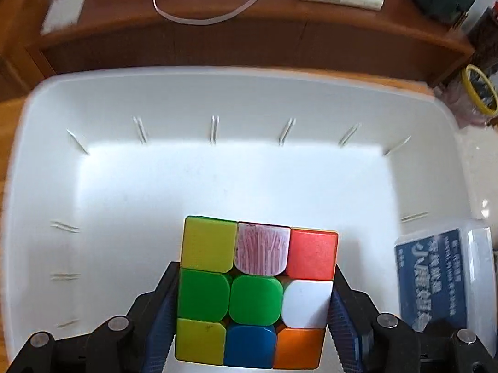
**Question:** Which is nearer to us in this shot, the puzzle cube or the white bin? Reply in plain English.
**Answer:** Of the white bin and the puzzle cube, the one nearer the lens is the puzzle cube.

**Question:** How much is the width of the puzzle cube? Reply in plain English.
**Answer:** To fit around the puzzle cube, the fingers should spread 1.7 centimeters.

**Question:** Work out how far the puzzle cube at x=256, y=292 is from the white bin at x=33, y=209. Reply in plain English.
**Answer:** The white bin lies at a distance from the puzzle cube of about 15.0 centimeters.

